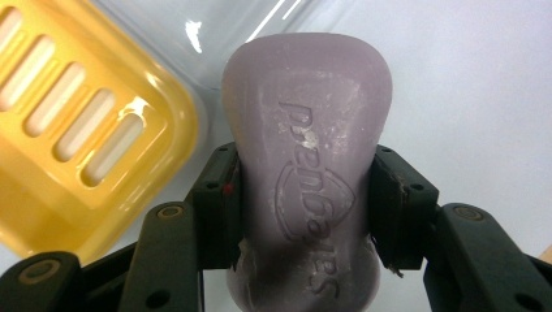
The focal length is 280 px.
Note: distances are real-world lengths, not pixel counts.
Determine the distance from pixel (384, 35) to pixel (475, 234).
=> Approximately 10.6 centimeters
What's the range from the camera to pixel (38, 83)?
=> Approximately 12.9 centimeters
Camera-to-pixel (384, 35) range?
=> Approximately 13.5 centimeters
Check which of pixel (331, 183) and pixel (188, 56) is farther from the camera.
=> Pixel (188, 56)
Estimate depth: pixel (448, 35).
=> Approximately 13.5 centimeters
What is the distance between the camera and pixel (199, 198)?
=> Approximately 7.0 centimeters
